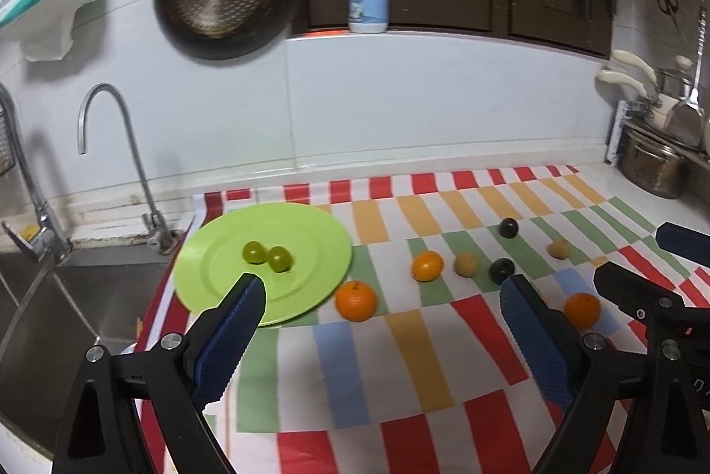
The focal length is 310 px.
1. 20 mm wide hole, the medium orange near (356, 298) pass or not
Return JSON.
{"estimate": false}
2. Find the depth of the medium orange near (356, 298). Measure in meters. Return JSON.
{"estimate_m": 0.271}
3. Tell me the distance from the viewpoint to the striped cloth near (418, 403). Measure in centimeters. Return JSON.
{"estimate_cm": 20.3}
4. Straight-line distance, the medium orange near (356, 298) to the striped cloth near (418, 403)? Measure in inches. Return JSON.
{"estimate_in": 4.3}
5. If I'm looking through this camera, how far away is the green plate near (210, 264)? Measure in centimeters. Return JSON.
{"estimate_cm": 33.1}
